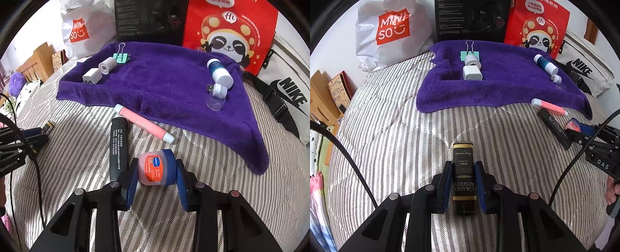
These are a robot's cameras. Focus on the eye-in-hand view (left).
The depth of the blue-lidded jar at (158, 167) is 0.11 meters.
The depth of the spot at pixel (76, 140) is 0.14 meters.
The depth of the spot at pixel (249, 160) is 0.12 meters.
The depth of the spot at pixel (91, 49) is 0.28 meters.
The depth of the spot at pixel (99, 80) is 0.20 meters.
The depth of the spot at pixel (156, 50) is 0.25 meters.
